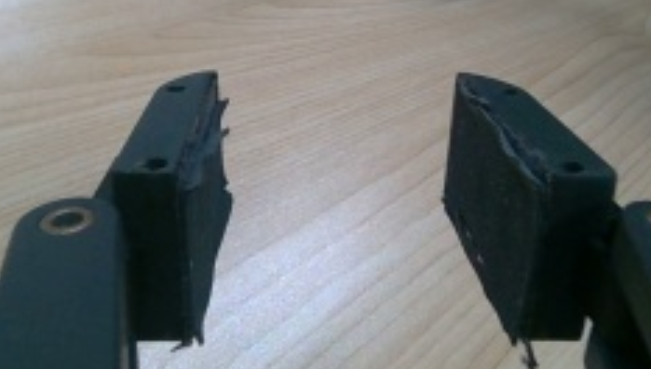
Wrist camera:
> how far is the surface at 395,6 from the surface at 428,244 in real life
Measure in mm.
148 millimetres
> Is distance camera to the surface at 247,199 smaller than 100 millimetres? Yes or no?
No
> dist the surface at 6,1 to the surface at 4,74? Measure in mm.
42 millimetres
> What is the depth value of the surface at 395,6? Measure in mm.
315 millimetres
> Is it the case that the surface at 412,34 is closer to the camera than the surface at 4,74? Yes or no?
No
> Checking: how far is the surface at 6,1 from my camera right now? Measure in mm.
232 millimetres
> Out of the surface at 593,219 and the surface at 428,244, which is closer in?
The surface at 593,219
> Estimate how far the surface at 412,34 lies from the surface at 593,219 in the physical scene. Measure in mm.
238 millimetres
